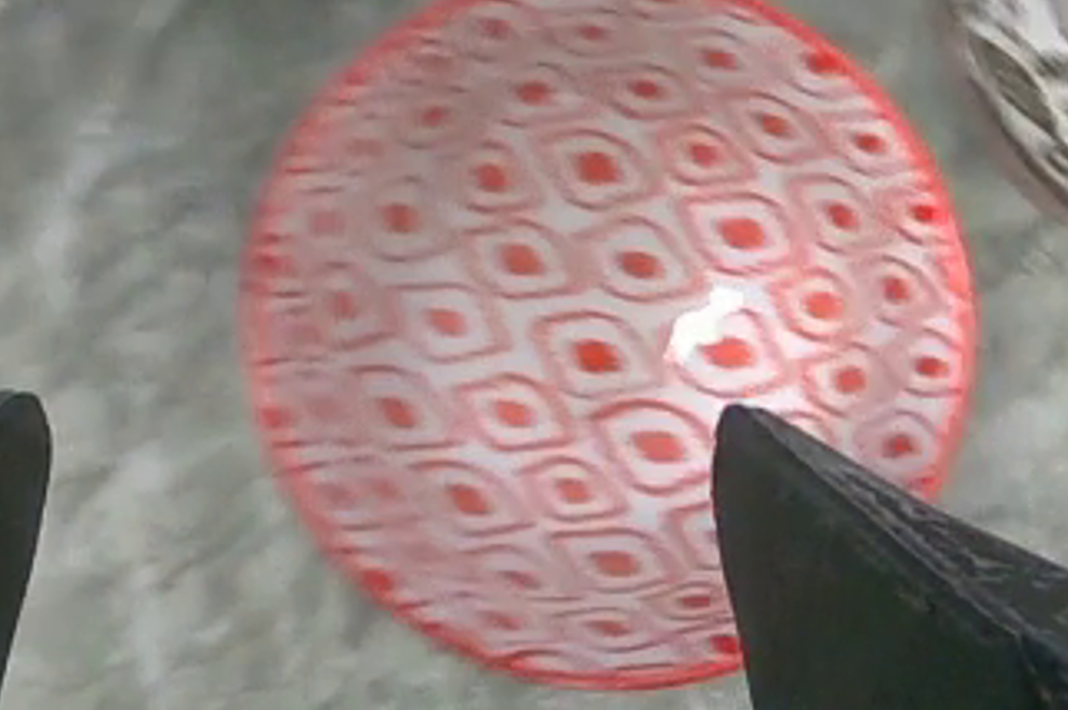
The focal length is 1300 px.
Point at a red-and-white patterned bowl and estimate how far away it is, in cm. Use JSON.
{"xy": [601, 207], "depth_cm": 25.7}
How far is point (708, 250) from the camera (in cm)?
25.3
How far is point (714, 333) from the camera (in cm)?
25.2
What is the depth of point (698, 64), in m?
0.230
